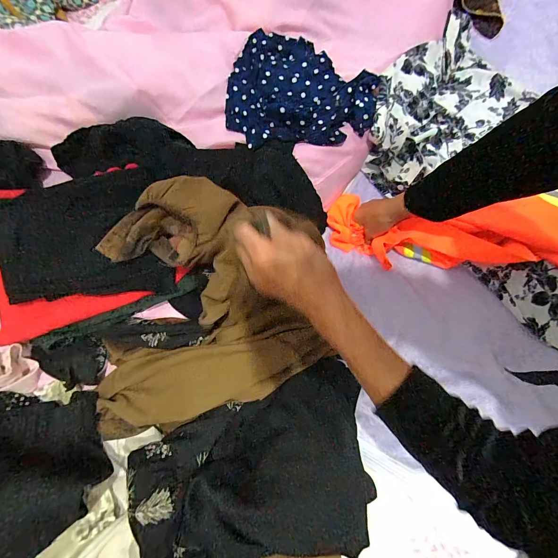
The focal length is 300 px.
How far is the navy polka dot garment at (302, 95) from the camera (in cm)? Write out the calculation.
Edge pixels: (227, 86), (378, 86)
Actual span ≈ 29.5 cm
Span in the image = 378 - 227 = 151 px
Depth = focal length * actual span / span in the image = 300 * 29.5 / 151 = 58.6 cm
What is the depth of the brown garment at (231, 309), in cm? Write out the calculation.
Edge pixels: (174, 177), (172, 430)
Actual span ≈ 37.7 cm
Span in the image = sqrt((174 - 172)^2 + (430 - 177)^2) = 253 px
Depth = focal length * actual span / span in the image = 300 * 37.7 / 253 = 44.7 cm
